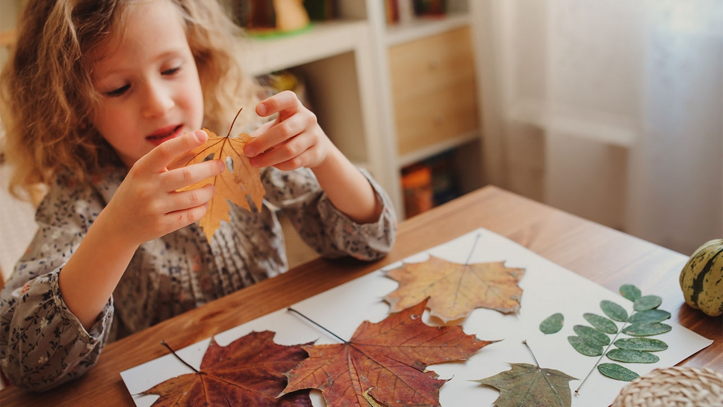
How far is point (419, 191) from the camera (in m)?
2.111
